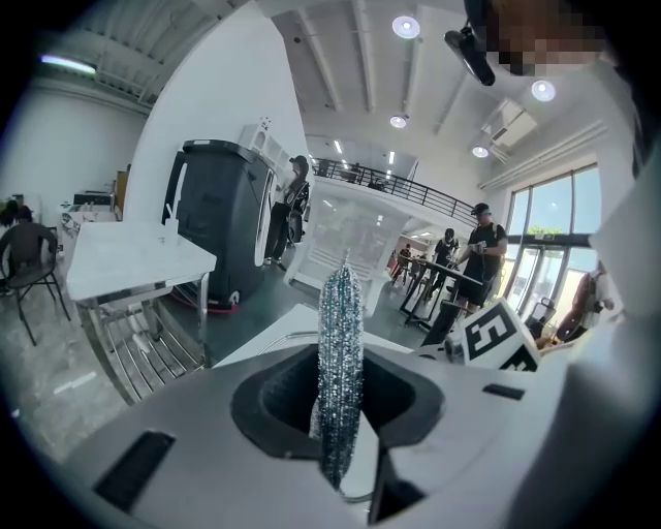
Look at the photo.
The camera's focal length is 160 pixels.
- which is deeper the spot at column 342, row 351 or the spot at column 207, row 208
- the spot at column 207, row 208
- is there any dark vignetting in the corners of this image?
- yes, the corners are black
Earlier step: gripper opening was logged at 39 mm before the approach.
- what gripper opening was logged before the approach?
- 39 mm
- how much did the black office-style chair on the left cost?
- can't tell from a photo
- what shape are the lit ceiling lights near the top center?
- round
